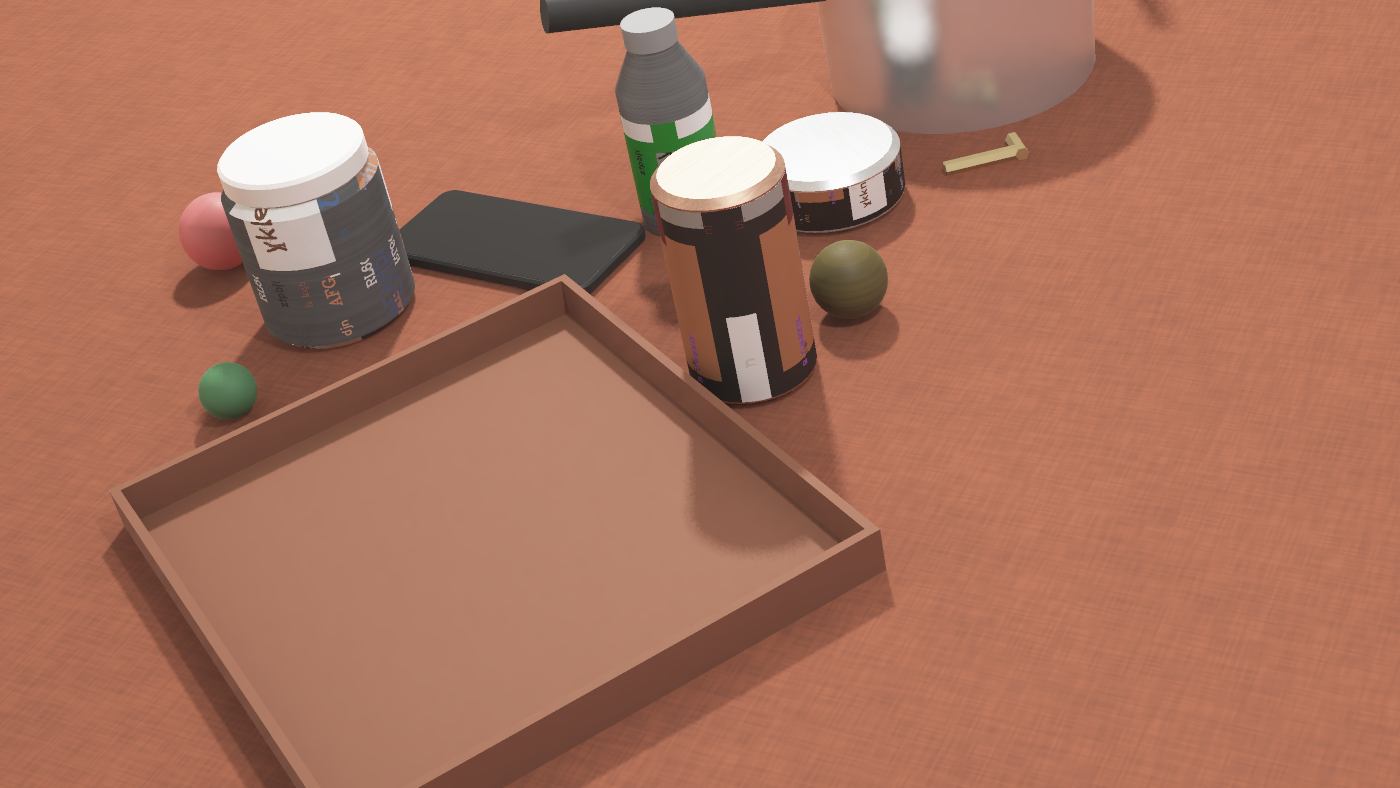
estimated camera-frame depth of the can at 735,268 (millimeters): 964
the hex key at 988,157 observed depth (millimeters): 1160
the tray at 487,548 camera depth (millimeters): 955
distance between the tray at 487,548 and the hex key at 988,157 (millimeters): 396
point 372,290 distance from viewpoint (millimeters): 1111
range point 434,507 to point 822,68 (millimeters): 456
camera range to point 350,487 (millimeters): 1013
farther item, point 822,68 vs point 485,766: point 822,68
